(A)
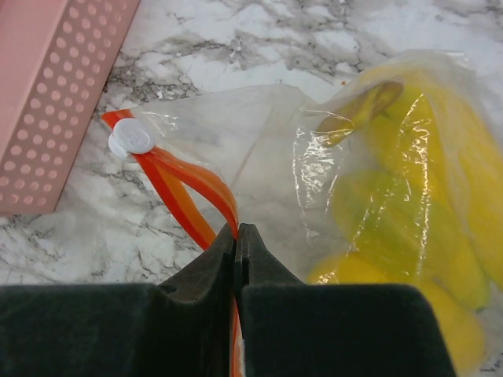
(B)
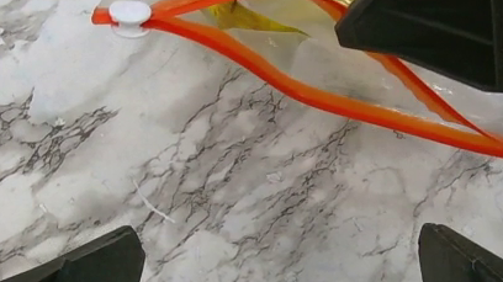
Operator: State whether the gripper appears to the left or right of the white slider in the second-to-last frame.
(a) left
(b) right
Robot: b
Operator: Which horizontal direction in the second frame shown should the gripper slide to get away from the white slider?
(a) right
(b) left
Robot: a
